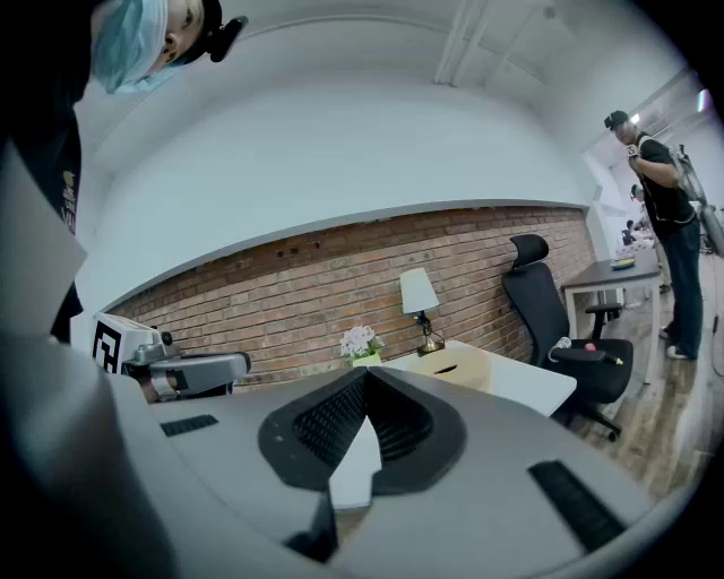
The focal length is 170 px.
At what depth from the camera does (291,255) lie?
818 mm

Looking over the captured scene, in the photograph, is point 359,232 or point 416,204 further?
point 359,232

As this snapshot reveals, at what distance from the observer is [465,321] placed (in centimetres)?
84.0

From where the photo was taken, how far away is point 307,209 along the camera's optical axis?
698 mm

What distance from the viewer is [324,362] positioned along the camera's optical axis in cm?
76.3

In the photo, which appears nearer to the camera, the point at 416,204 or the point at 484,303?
the point at 416,204

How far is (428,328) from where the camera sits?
28.65 inches

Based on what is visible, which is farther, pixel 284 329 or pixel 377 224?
pixel 377 224

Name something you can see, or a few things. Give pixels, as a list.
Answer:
- box (450, 365)

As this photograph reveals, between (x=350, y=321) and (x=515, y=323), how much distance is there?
102.7cm

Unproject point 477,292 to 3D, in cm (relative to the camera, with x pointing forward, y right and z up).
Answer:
(86.7, 63.7, -4.6)

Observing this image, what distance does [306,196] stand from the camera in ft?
2.304

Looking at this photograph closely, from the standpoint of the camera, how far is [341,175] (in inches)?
28.71

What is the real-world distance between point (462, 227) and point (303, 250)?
903 mm

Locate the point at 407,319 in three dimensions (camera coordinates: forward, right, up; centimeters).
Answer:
(81.8, 20.8, -17.4)

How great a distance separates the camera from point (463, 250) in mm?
891

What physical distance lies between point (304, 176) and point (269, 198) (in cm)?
19.4

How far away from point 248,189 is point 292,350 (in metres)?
0.813
